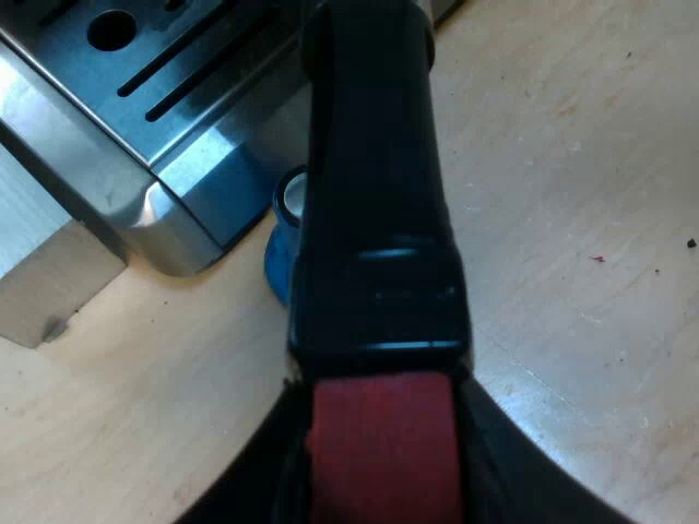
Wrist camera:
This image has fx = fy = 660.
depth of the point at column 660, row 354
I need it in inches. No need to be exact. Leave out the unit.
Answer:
10
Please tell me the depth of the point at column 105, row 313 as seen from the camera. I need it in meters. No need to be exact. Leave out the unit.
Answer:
0.28
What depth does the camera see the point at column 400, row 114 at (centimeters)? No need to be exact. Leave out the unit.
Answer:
11
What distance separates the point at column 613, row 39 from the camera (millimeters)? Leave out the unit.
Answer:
309
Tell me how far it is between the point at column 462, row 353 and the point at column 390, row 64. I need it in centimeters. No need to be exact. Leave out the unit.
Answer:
5
